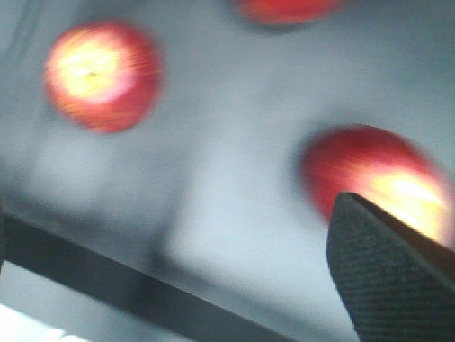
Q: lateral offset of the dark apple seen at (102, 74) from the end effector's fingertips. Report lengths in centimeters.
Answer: left by 3.8
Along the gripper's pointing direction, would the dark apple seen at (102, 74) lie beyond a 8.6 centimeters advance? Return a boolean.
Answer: true
